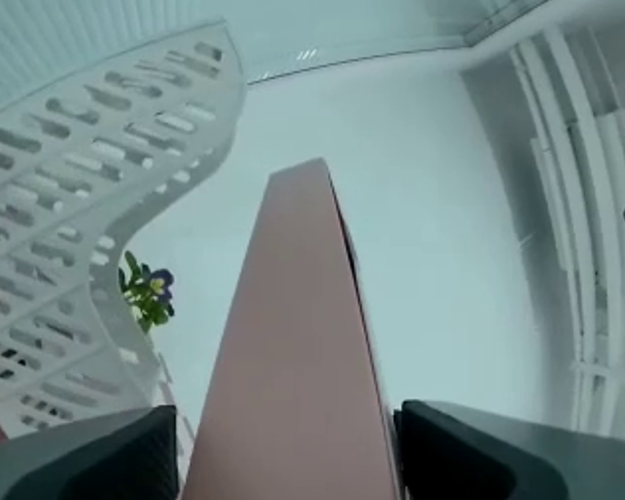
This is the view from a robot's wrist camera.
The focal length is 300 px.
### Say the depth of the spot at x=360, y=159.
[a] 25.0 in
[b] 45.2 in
b

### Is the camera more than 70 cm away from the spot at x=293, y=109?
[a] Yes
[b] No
a

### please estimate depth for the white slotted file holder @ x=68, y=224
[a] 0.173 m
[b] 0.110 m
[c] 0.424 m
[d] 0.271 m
a

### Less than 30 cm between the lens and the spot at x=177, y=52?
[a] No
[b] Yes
b

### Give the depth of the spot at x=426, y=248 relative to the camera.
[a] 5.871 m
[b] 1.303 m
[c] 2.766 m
b

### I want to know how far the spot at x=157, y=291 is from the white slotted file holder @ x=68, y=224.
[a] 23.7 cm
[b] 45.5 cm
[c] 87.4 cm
a

